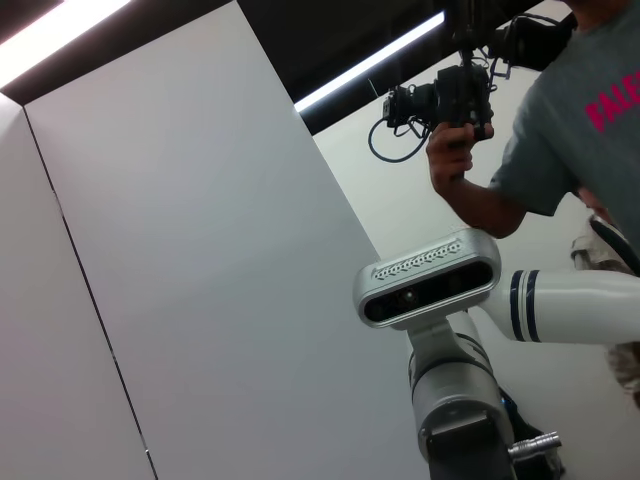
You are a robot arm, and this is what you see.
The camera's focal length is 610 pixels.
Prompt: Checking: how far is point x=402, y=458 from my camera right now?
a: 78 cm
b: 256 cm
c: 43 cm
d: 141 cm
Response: a

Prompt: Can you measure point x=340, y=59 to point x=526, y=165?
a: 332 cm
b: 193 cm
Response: a

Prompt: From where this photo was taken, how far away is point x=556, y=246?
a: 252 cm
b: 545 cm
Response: a

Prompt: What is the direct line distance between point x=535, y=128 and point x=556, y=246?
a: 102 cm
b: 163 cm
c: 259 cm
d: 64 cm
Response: b

